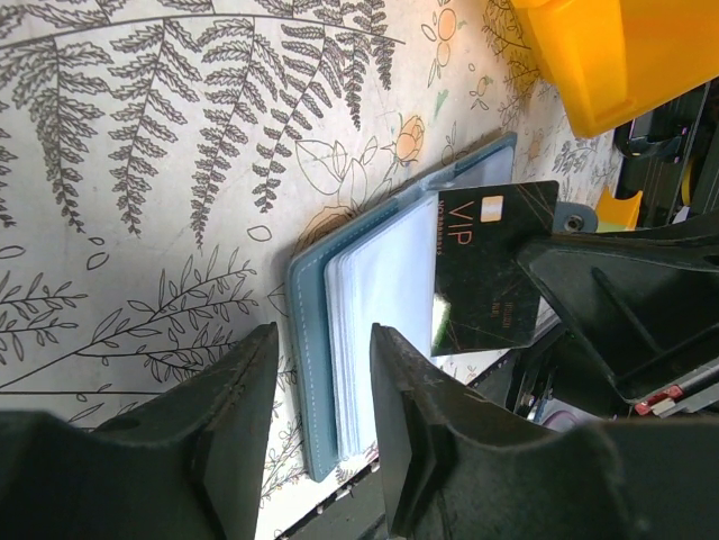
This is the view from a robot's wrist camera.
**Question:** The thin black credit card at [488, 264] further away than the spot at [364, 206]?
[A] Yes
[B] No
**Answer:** A

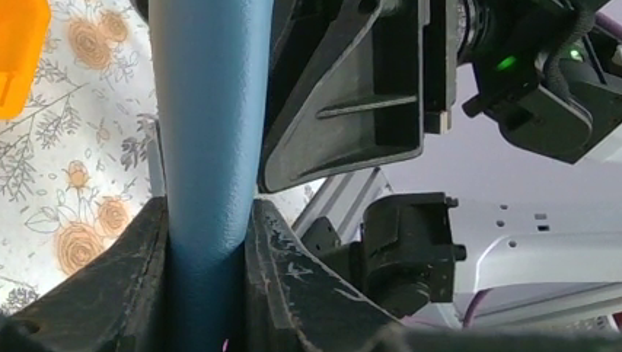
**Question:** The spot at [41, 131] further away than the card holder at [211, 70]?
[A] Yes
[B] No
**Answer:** A

